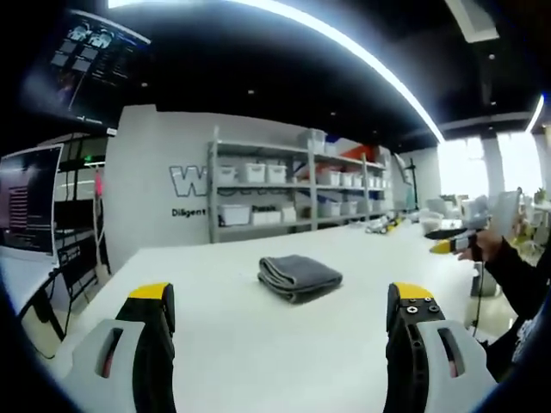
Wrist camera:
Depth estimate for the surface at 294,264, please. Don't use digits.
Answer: Forty-nine centimetres
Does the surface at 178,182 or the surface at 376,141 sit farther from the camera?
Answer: The surface at 376,141
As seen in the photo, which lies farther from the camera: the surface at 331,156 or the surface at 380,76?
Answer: The surface at 331,156
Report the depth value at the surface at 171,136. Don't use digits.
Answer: Two hundred thirty centimetres
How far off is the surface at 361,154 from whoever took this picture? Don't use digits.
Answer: Four hundred sixty-five centimetres
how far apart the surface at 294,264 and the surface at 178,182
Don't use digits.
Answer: Two hundred forty-nine centimetres
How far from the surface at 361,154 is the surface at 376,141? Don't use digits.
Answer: Sixty-four centimetres
